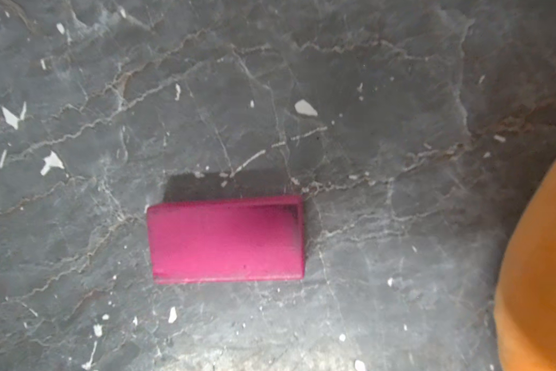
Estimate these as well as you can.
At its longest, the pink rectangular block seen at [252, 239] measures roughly 6.0 cm.
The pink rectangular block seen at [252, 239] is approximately 2.9 cm in width.
